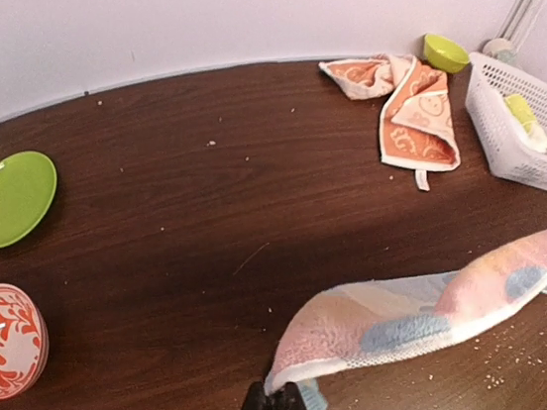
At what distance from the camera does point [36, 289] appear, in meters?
About 0.308 meters from the camera.
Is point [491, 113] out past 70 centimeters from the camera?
no
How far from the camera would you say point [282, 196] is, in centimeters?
I'd estimate 41.0 centimeters.
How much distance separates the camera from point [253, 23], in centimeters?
51.9 centimeters or so.
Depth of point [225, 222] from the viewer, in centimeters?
About 38.1 centimeters.
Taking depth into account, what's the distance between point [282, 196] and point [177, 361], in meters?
~0.227 meters
